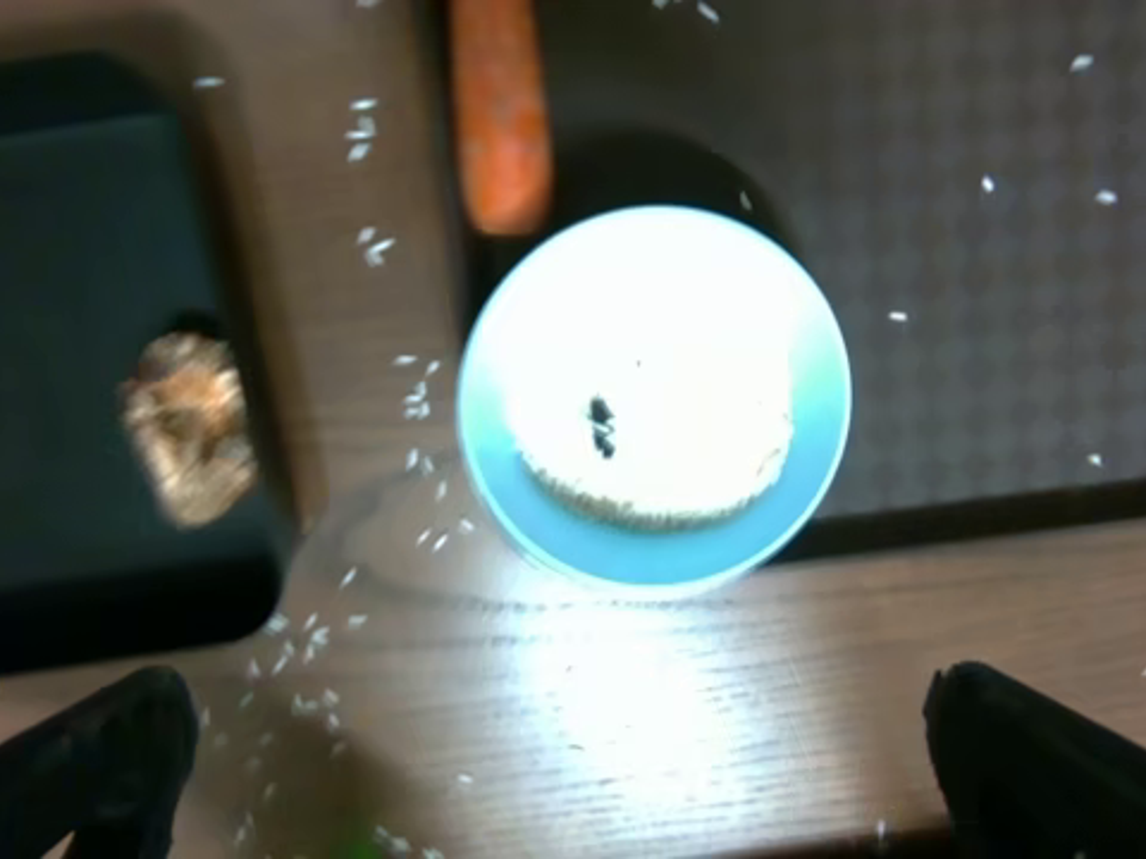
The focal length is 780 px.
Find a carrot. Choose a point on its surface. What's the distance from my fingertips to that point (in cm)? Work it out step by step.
Where the fingertips would meet: at (556, 704), depth ≈ 9.5 cm
Carrot: at (497, 63), depth ≈ 23.6 cm
Forward = object depth - fingertip depth = 23.6 - 9.5 = 14.1 cm
Right of the fingertips ≈ -1.9 cm
Down from the fingertips ≈ -14.6 cm
Total distance = √(forward² + right² + down²) = √(14.1² + (-1.9)² + (-14.6)²) = 20.4 cm
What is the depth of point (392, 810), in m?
0.316
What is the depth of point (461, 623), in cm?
30.0
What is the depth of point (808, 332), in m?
0.237
